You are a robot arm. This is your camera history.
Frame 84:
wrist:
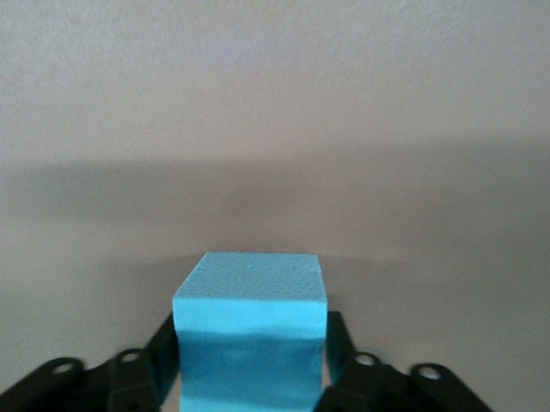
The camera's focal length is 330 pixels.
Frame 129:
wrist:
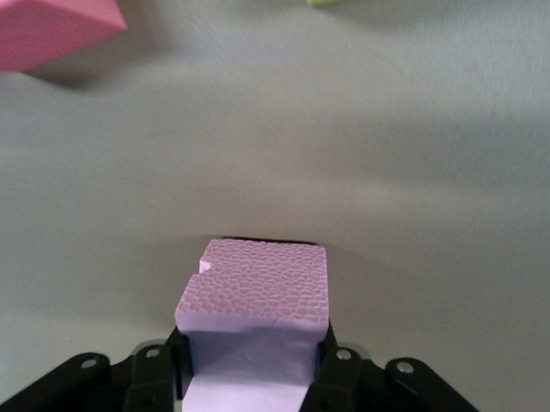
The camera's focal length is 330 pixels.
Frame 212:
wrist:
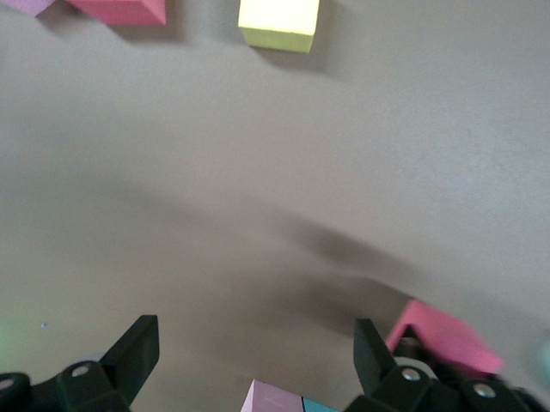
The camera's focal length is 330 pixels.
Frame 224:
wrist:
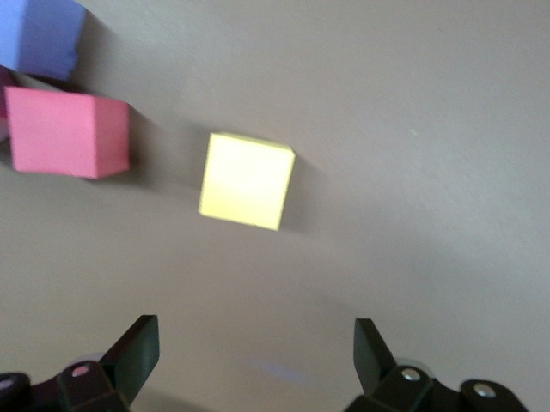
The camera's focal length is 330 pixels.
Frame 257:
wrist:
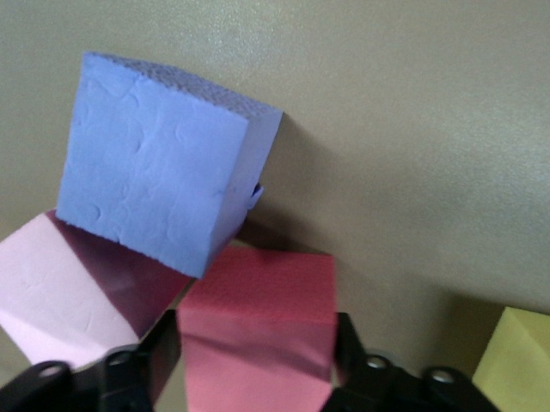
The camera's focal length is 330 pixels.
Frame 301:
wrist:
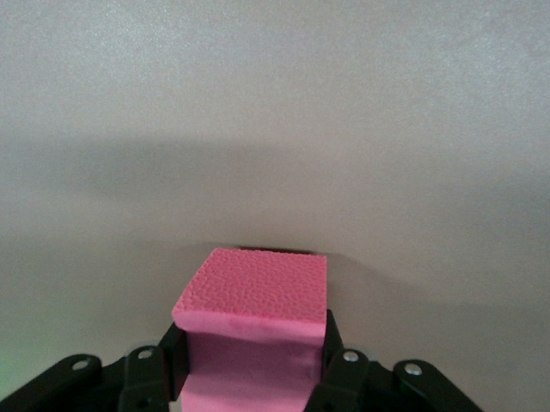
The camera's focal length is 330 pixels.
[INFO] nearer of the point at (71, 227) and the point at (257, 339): the point at (257, 339)
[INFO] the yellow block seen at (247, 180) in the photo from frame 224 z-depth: 24 centimetres
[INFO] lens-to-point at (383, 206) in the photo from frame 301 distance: 17 centimetres
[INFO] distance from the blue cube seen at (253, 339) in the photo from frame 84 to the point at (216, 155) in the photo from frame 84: 9 centimetres
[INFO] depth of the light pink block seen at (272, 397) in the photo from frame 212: 38 centimetres
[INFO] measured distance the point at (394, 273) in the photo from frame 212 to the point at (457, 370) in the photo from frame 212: 16 centimetres
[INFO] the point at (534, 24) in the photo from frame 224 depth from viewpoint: 28 centimetres
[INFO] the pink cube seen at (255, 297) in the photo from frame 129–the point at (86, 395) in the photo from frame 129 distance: 6 centimetres
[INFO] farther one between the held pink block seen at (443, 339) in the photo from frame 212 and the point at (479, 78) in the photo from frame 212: the point at (479, 78) in the photo from frame 212
